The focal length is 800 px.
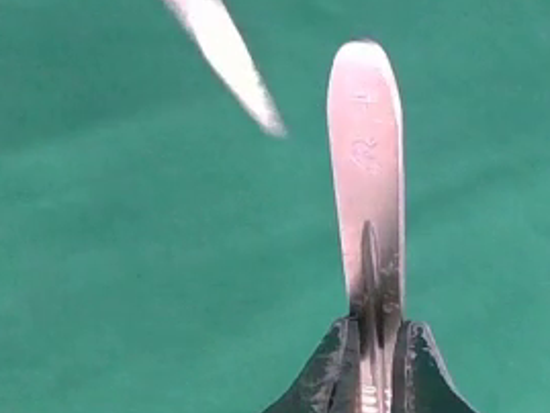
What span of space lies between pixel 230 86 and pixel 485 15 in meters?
0.072

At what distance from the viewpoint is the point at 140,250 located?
21.8 cm

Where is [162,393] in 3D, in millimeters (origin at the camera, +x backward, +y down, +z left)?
(-243, 55, 32)

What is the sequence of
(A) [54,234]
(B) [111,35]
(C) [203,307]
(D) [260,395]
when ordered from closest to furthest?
(B) [111,35] < (A) [54,234] < (C) [203,307] < (D) [260,395]

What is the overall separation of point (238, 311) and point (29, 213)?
0.064 meters

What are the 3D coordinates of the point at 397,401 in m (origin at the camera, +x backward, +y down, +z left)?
(-0.102, 0.025, -0.016)

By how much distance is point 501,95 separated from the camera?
0.739 ft

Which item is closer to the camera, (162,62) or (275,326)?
(162,62)

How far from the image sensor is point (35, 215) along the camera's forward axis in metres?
0.205

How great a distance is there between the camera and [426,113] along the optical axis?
221 millimetres

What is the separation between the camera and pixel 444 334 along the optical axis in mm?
267

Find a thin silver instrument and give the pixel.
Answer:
[364,140]

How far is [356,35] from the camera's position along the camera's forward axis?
0.204 metres

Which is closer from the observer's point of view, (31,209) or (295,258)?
(31,209)

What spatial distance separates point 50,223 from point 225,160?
0.045 meters

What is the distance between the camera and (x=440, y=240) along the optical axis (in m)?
0.246

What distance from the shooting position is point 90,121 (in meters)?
0.197

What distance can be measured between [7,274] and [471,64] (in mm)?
132
